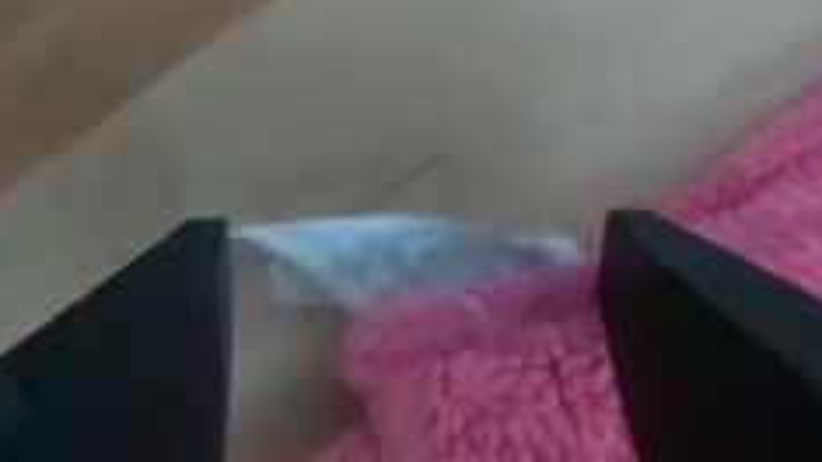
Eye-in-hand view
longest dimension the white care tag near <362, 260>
About 1.2 inches
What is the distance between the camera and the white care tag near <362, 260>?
About 4.5 inches
